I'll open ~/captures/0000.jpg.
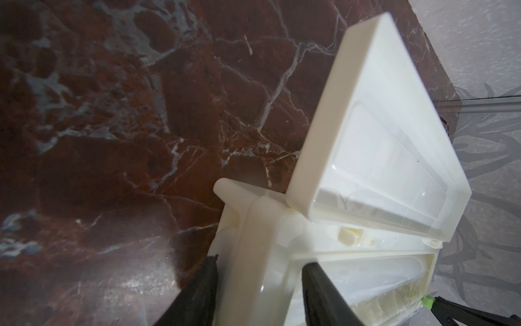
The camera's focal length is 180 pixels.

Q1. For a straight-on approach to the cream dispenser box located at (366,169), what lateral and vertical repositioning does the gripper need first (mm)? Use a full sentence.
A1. Before approaching the cream dispenser box located at (366,169), the arm must first move 70 millimeters to the right and 30 millimeters up.

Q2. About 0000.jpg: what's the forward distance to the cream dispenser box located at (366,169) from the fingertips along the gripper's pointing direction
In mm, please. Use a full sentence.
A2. The forward offset of the cream dispenser box located at (366,169) from the gripper's fingertips along the gripper's pointing direction is 42 millimeters.

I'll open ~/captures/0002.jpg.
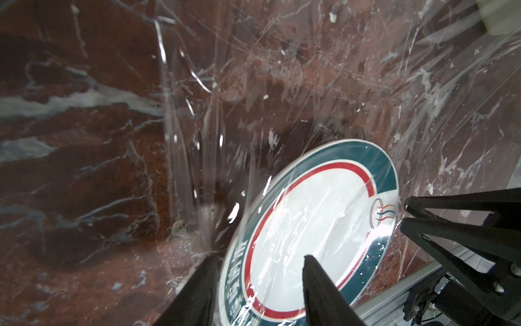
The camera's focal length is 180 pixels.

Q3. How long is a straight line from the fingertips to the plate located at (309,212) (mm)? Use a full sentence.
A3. From the fingertips, the distance to the plate located at (309,212) comes to 66 millimeters.

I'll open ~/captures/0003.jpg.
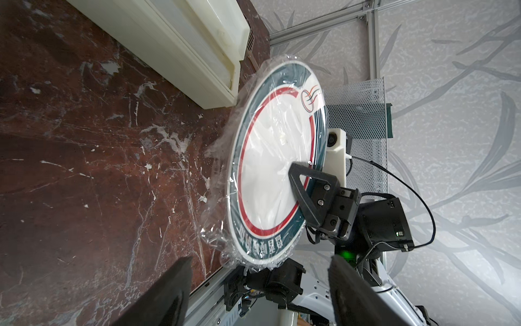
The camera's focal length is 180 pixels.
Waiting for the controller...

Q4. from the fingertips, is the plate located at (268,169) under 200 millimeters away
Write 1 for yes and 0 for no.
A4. 1

